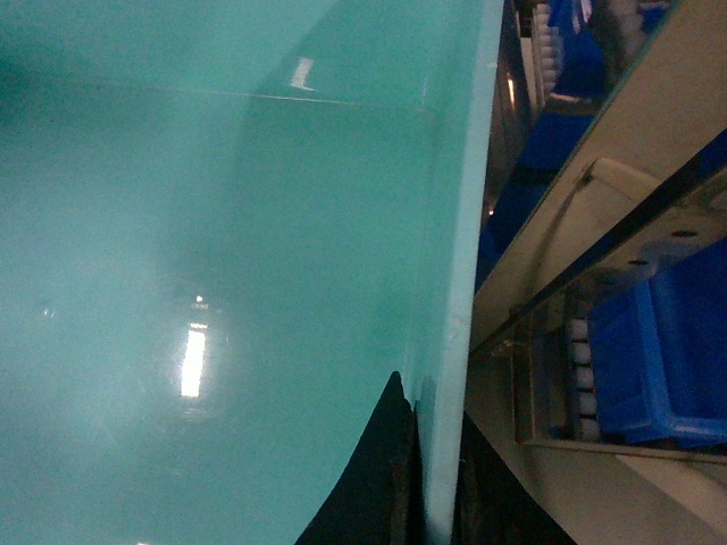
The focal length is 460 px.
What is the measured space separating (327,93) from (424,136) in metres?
0.045

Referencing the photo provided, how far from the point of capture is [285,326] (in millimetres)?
175

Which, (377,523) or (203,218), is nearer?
(377,523)

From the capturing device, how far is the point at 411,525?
7.3 centimetres

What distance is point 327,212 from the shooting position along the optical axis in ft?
0.612

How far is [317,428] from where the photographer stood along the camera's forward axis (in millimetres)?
164

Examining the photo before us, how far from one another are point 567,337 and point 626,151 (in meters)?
0.556

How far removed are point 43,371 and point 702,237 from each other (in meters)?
0.290

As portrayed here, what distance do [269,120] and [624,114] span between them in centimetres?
14.1

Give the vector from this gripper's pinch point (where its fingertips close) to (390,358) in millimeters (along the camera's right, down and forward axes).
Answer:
(-3, 6, 67)

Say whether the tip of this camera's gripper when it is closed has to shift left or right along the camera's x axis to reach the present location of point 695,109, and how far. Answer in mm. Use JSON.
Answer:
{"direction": "right", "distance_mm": 99}

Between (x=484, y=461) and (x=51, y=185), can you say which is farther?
(x=51, y=185)

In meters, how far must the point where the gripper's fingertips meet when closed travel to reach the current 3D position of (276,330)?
0.087

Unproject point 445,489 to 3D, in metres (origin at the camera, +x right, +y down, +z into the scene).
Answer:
(0.011, 0.032, 0.070)

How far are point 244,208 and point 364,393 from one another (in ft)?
0.293

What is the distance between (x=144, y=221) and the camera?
188 mm

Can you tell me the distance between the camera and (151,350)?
173 mm

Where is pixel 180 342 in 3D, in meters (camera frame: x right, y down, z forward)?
(-0.074, 0.024, 0.174)

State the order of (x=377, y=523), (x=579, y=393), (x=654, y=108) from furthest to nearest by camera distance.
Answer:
(x=579, y=393)
(x=654, y=108)
(x=377, y=523)

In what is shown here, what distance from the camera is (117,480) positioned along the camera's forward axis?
16.0cm

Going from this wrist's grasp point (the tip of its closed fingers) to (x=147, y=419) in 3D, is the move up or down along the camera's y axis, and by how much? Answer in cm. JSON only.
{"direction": "down", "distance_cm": 2.9}

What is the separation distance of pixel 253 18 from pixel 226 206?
7.0cm

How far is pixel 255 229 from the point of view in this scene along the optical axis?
186 millimetres

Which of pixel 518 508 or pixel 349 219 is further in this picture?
pixel 349 219

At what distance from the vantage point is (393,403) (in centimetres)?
8.4

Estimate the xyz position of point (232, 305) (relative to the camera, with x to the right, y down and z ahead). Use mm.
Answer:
(-55, 10, 177)

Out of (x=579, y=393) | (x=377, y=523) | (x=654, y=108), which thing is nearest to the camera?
(x=377, y=523)
